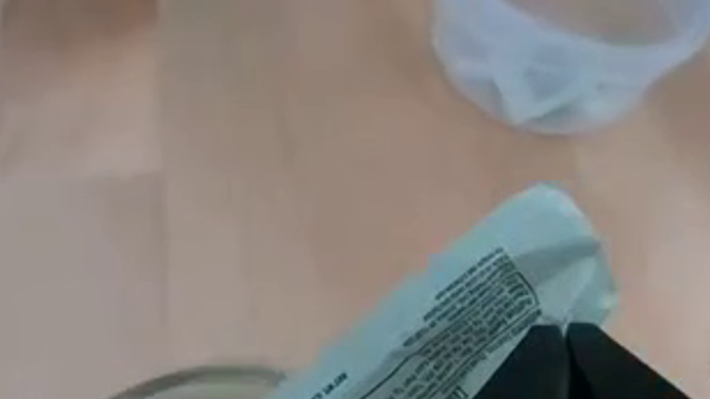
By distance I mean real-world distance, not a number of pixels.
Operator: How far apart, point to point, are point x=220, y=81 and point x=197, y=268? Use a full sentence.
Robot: From point x=220, y=81 to point x=197, y=268 it is 7.7 cm.
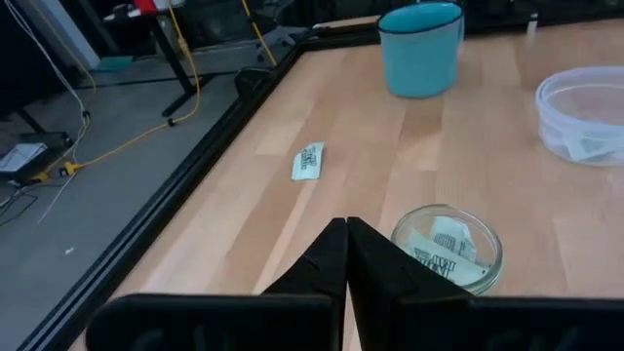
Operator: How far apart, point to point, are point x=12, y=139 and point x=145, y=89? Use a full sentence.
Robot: From point x=12, y=139 to point x=145, y=89 it is 117.5 cm.
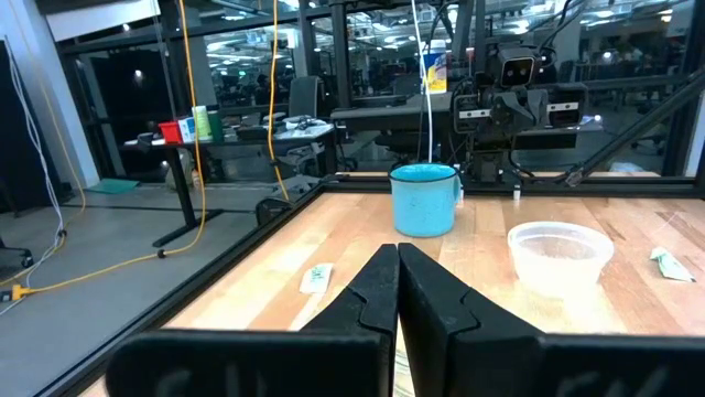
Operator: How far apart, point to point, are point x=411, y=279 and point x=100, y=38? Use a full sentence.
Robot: From point x=411, y=279 to point x=100, y=38 it is 508.1 cm.
